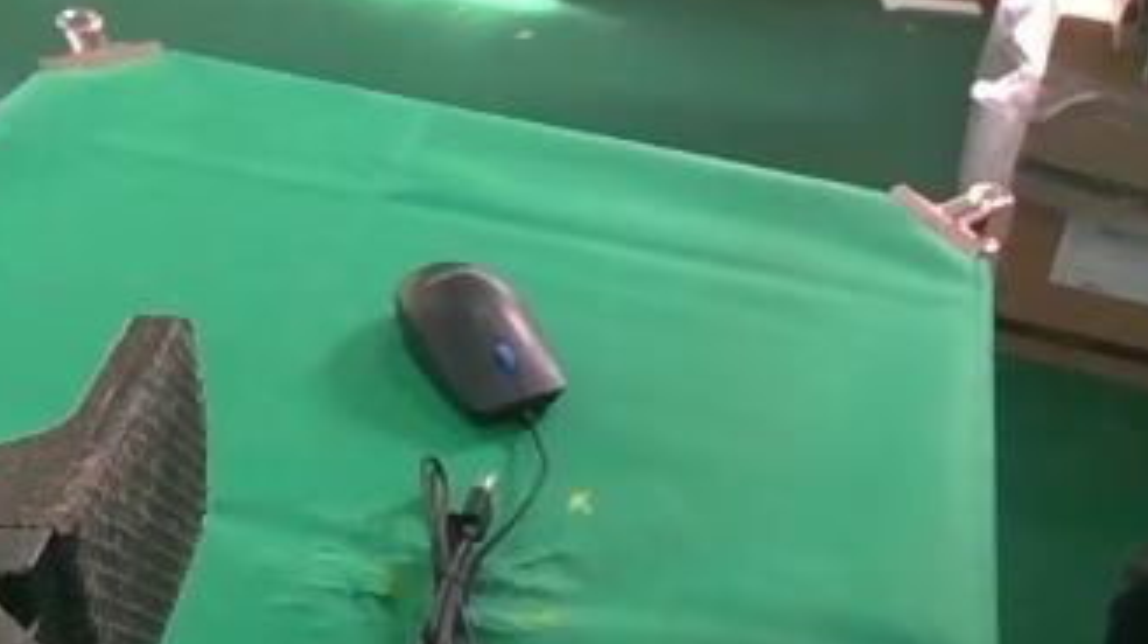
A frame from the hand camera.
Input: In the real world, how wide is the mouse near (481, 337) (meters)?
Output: Around 0.059 m.
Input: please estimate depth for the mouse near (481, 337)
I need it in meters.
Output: Around 0.727 m.
